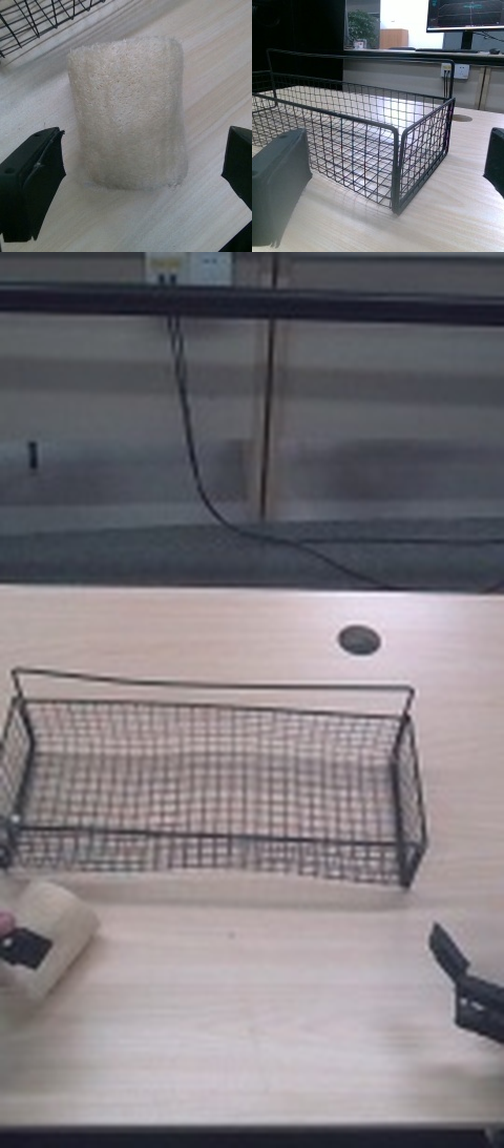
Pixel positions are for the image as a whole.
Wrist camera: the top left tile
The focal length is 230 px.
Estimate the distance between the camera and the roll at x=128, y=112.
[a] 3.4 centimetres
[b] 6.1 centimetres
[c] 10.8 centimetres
c
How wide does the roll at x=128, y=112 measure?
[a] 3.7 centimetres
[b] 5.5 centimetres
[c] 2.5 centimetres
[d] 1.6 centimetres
b
